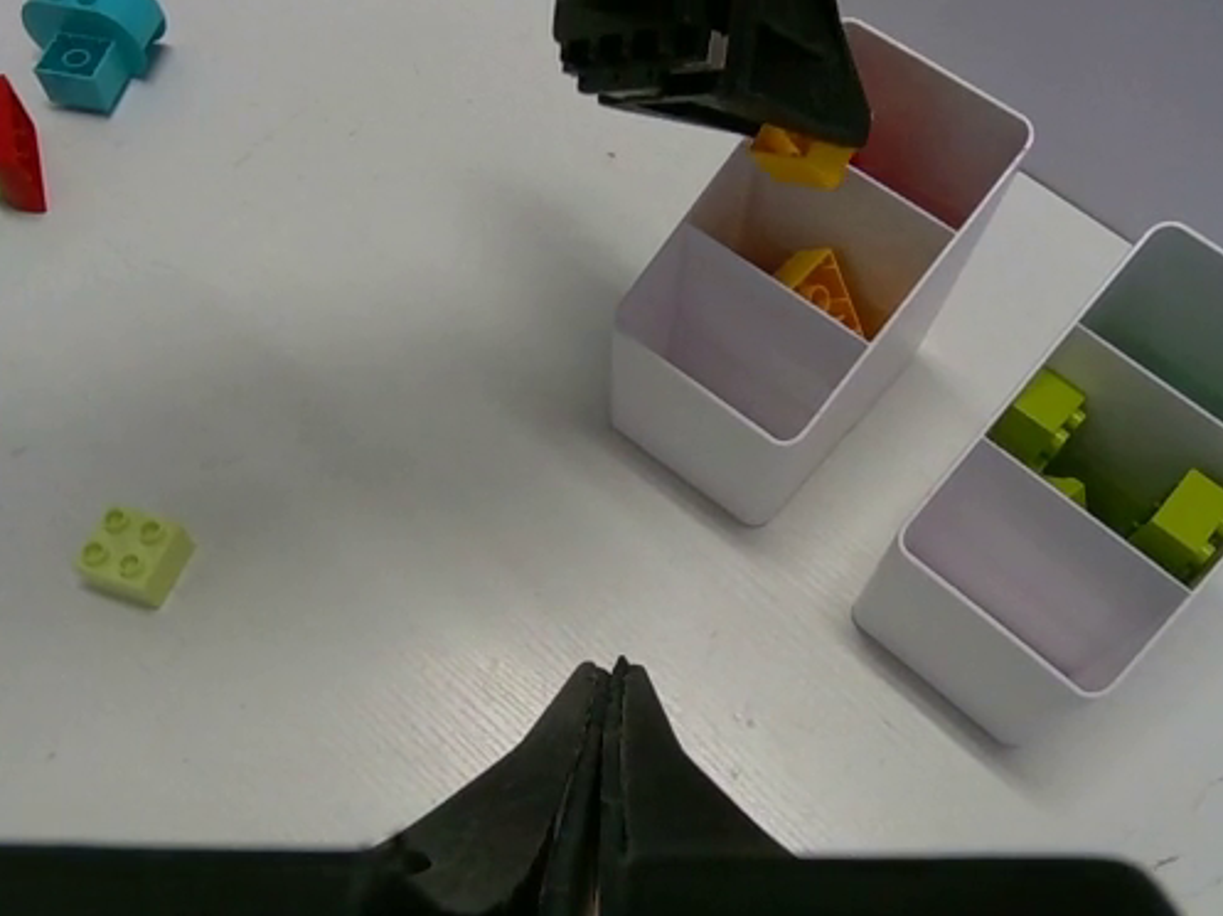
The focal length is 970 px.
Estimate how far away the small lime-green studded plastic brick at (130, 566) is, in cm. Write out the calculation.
Physical span ≈ 3.4 cm
Opposite edges: (120, 594), (149, 516)
Apparent span = √((149 - 120)² + (594 - 516)²) = 83 px
Distance = focal length · physical span / apparent span = 970 · 3.4 / 83 = 39.7 cm
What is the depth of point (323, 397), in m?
0.45
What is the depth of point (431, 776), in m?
0.38
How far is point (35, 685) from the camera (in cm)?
38.0
